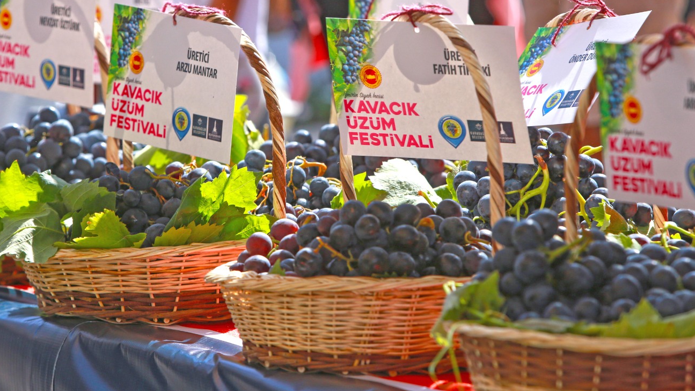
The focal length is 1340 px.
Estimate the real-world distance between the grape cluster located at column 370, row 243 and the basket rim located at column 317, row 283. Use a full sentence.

The actual distance between the grape cluster located at column 370, row 243 and the basket rim located at column 317, row 283 is close to 5.2 centimetres.

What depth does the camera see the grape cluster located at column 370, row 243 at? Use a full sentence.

The grape cluster located at column 370, row 243 lies at roughly 100.1 centimetres from the camera.

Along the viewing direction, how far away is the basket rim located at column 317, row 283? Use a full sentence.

The basket rim located at column 317, row 283 is at a depth of 98.1 centimetres.

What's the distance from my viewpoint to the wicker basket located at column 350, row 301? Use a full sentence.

The range from the camera to the wicker basket located at column 350, row 301 is 98.9 centimetres.

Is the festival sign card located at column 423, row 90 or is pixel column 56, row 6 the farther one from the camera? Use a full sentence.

Between the festival sign card located at column 423, row 90 and pixel column 56, row 6, the more distant from the lens is pixel column 56, row 6.

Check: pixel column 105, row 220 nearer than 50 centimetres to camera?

No.

